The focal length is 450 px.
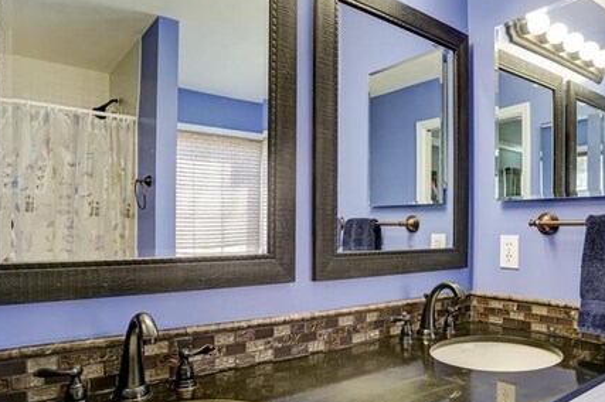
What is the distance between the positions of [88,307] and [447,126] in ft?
4.52

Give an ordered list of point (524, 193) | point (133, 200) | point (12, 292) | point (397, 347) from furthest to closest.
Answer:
point (524, 193) → point (397, 347) → point (133, 200) → point (12, 292)

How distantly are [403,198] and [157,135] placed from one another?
0.86m

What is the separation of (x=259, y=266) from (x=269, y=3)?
2.33 feet

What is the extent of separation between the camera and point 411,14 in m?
1.64

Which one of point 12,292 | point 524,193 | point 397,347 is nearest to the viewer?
point 12,292

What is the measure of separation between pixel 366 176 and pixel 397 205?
18 centimetres

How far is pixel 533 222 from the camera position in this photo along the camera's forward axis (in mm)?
1563

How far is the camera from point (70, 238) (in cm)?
97

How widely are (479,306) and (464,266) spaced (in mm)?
169

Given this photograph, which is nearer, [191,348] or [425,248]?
[191,348]

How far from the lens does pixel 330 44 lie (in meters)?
1.38

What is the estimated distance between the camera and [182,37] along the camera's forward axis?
1185mm

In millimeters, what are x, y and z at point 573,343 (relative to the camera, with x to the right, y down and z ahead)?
(886, 466, 1410)

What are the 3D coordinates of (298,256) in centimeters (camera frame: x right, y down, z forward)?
(-1, 16, 129)

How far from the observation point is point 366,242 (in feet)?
4.76

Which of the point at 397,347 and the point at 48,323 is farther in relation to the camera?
the point at 397,347

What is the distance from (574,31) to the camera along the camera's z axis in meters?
1.53

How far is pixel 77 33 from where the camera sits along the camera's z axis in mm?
1031

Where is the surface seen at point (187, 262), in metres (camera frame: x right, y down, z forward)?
(-0.27, 0.15, 1.09)

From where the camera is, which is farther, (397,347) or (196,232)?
(397,347)

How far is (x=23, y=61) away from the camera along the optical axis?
0.96 metres

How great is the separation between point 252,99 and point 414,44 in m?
0.75
